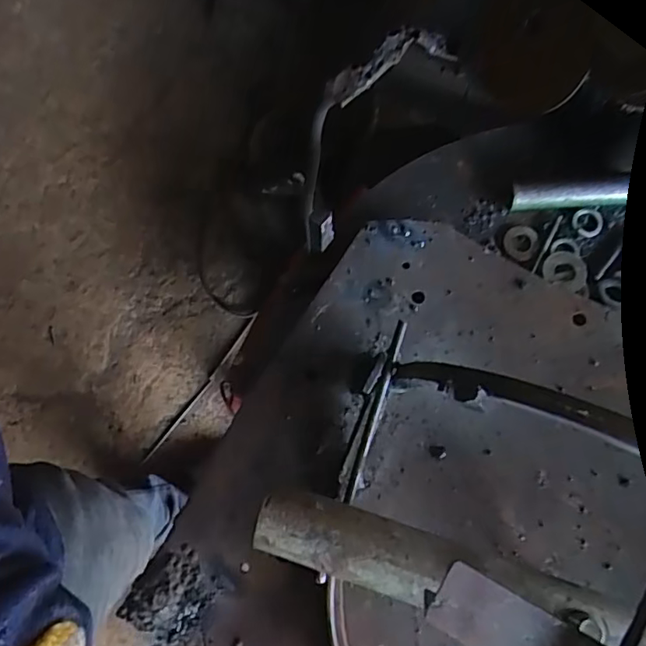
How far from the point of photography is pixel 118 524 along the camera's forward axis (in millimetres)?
543

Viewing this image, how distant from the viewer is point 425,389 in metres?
0.326

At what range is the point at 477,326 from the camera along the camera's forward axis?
13.32 inches

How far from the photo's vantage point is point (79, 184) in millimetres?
1243

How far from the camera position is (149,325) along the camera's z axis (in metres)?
1.191

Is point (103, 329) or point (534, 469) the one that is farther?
point (103, 329)

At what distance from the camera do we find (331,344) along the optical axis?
13.26 inches

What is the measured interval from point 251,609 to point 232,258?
3.301 ft

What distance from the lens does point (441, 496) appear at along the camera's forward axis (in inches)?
12.40

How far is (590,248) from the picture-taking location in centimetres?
37.4

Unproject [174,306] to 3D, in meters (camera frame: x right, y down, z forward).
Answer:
(-0.310, -0.035, 1.193)

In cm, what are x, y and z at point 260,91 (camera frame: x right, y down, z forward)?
(-13.7, -50.6, 125.0)

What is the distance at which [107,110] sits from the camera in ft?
4.397

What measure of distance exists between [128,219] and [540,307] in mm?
1068

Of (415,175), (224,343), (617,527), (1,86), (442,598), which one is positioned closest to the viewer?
(442,598)

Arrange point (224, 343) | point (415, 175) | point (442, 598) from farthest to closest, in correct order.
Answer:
point (224, 343) → point (415, 175) → point (442, 598)

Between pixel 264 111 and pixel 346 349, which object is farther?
pixel 264 111

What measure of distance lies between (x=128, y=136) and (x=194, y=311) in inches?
18.93

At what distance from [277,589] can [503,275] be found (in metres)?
0.220

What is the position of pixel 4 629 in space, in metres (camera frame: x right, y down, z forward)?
(-0.094, 0.091, 0.169)

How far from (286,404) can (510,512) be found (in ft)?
0.450

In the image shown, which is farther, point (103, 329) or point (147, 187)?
point (147, 187)

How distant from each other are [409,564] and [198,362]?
0.961 meters
